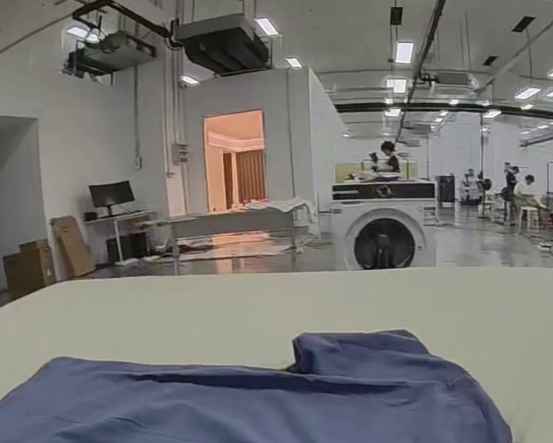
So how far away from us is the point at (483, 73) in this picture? 8.30 m
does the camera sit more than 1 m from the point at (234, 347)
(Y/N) N
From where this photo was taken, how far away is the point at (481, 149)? 7.72 m
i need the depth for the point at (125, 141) 7.18 m
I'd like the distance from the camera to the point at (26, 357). 0.69 m
